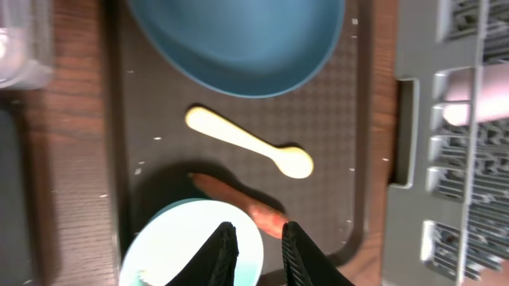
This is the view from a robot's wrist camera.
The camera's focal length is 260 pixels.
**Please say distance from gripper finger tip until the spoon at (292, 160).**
206 mm

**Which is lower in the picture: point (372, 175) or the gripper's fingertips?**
the gripper's fingertips

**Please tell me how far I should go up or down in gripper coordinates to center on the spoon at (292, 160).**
75 mm down

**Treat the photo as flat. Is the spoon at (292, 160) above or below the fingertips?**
above

